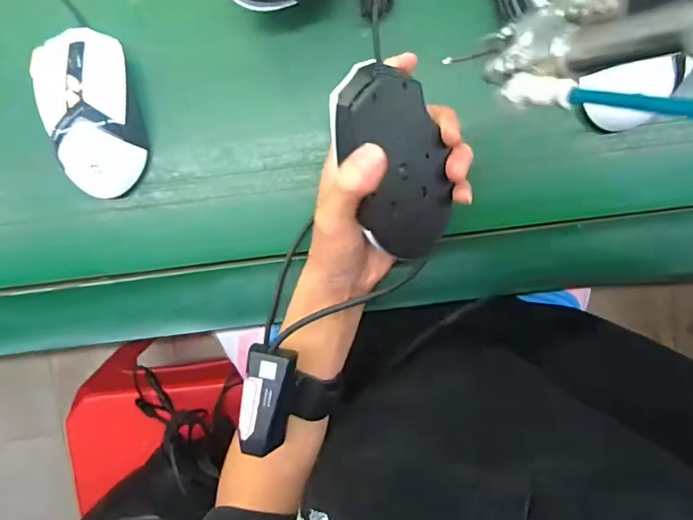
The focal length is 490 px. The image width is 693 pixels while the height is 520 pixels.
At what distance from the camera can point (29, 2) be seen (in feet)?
1.273

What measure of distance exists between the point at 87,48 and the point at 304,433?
33.8 cm

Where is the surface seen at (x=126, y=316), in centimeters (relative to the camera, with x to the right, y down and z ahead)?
(-19.9, 5.1, 44.3)

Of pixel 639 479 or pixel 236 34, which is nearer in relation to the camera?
pixel 639 479

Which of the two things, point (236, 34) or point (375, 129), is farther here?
point (236, 34)

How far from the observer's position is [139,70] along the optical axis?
0.390m

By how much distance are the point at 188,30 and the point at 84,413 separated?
0.588 metres

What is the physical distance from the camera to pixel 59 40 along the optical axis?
36.6 centimetres

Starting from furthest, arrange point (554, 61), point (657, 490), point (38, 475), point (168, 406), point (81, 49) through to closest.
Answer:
point (38, 475)
point (168, 406)
point (81, 49)
point (657, 490)
point (554, 61)

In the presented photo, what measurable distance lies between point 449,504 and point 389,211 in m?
0.171

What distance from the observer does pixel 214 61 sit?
38.3cm

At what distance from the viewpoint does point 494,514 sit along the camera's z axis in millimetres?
255

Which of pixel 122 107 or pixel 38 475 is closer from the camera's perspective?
pixel 122 107

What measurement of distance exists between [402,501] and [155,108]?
1.120 feet

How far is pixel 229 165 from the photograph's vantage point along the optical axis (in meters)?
0.399

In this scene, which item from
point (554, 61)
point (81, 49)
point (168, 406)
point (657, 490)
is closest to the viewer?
point (554, 61)

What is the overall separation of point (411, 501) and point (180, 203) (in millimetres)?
283

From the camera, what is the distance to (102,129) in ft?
1.166

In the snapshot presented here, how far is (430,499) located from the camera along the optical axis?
0.920 ft

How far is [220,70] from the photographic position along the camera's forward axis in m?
0.384

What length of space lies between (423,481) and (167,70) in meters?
0.354

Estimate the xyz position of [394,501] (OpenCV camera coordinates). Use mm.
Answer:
(28, 143, 288)

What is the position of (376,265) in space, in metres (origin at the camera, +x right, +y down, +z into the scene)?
(0.022, 0.004, 0.358)
